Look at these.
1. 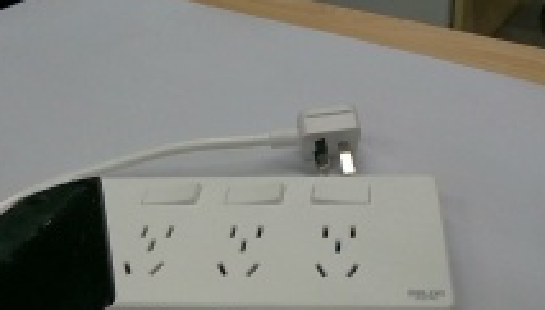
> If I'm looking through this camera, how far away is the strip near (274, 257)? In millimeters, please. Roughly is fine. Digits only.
250
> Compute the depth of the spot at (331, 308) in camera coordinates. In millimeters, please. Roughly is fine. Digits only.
226
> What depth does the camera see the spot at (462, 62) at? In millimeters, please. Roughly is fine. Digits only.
465
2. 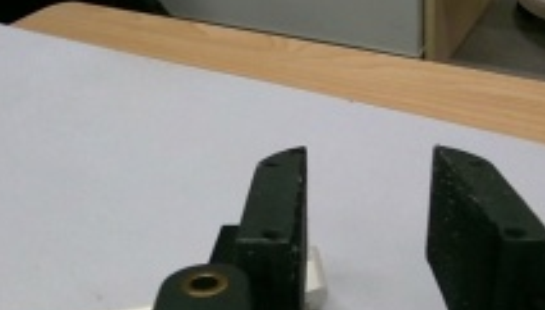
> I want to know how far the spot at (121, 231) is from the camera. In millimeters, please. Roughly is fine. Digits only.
269
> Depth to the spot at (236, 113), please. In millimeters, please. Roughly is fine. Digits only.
338
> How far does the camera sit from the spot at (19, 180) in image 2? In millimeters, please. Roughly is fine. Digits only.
315
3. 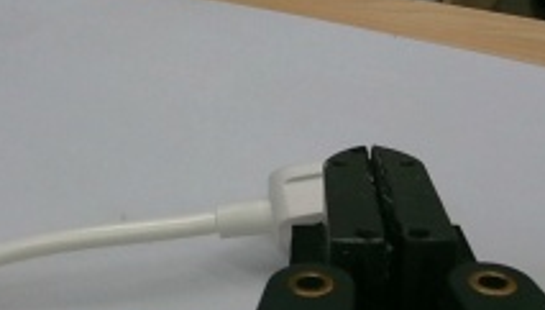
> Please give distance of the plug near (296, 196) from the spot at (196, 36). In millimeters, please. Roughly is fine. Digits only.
194
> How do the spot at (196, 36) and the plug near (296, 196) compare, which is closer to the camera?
plug near (296, 196)
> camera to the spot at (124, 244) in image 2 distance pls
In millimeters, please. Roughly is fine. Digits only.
261
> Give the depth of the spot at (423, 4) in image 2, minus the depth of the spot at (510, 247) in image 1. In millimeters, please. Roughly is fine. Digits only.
1165
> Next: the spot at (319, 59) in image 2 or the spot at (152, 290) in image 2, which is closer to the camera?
spot at (152, 290) in image 2
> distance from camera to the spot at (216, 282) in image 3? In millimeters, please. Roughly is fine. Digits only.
181
